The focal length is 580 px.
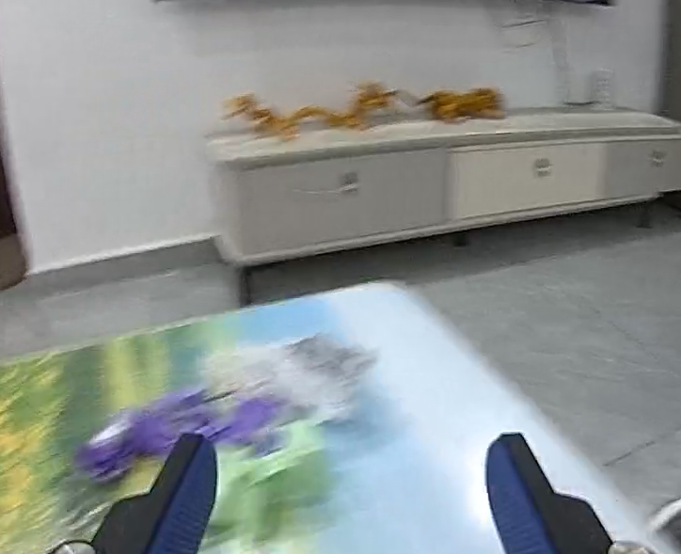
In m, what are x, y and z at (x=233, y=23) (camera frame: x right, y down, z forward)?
(-0.306, -0.725, 1.520)

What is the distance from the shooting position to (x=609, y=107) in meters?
2.04

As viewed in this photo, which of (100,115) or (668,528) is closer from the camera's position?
(668,528)

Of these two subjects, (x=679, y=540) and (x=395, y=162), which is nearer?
(x=679, y=540)

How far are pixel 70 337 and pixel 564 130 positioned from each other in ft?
5.22

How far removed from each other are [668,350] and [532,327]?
1.188ft

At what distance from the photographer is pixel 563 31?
187.1cm

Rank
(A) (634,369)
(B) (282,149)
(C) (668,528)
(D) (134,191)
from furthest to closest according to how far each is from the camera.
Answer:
(D) (134,191) > (B) (282,149) > (A) (634,369) > (C) (668,528)

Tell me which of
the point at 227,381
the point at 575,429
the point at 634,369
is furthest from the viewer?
the point at 634,369

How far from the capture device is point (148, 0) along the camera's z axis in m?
1.41

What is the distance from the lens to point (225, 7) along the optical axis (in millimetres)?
1495

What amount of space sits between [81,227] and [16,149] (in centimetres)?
31.8

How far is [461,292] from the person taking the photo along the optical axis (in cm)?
158.8

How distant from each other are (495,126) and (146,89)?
1.03 meters

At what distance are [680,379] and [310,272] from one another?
1066 mm

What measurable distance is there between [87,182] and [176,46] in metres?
0.47

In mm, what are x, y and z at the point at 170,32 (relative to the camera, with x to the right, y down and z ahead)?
(-478, -689, 1475)

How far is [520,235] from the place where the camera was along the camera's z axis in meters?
1.93

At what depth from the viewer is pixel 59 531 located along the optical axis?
0.33 metres

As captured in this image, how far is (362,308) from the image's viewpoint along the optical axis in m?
0.57

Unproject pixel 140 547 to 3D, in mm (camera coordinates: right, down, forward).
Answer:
(-32, 43, 81)

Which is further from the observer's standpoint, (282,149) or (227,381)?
(282,149)

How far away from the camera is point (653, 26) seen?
199.4 centimetres
